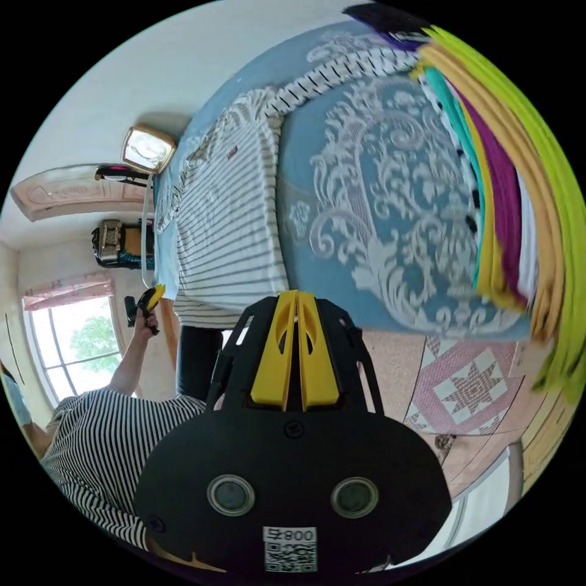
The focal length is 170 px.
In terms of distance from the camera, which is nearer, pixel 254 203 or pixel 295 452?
pixel 295 452

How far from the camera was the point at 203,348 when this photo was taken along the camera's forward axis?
681mm

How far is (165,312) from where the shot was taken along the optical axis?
293.4 centimetres

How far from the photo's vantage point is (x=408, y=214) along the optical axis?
22.2 cm

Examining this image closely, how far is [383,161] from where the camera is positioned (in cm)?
22.6

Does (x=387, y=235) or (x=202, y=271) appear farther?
(x=202, y=271)

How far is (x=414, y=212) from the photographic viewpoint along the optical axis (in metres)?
0.215

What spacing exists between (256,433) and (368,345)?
1.082 m

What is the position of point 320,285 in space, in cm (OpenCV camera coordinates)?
(4.9, -2.7, 33.3)

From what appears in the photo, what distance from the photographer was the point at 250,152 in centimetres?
41.1

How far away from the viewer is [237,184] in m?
0.456

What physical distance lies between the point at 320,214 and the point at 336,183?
0.235 feet

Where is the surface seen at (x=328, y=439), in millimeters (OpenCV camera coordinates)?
(10, 44, 43)

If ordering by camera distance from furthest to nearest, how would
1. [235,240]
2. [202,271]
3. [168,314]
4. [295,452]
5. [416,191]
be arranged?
[168,314], [202,271], [235,240], [416,191], [295,452]

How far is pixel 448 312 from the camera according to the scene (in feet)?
0.667

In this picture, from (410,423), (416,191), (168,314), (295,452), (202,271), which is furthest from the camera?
(168,314)

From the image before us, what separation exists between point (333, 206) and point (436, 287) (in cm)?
23.2

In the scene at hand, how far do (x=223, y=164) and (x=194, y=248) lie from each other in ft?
1.247

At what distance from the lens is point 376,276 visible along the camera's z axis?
0.869ft

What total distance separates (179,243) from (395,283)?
3.233ft

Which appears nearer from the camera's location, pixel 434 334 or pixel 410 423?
pixel 434 334

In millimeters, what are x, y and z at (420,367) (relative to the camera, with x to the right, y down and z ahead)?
(756, 409, 823)

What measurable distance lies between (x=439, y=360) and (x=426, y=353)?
0.095m
